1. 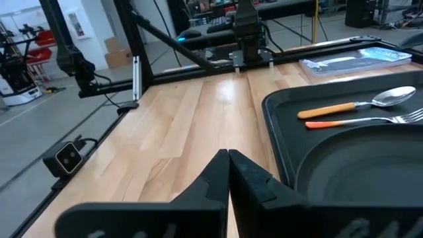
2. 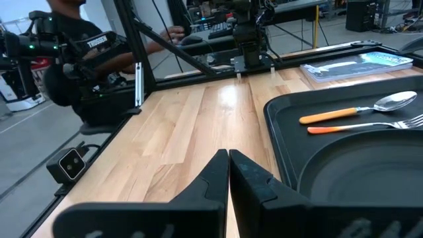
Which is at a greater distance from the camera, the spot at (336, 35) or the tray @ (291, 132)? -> spot at (336, 35)
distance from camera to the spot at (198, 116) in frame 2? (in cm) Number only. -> 51.2
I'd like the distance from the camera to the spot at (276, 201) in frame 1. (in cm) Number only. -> 5.9
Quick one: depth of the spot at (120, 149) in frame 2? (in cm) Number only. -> 45.3
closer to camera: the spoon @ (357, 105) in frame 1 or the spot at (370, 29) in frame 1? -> spoon @ (357, 105) in frame 1
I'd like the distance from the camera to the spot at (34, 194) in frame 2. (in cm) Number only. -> 178.3
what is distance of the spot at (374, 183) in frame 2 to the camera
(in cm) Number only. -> 24.9
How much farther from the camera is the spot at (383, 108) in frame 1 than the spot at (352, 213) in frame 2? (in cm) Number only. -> 33.6
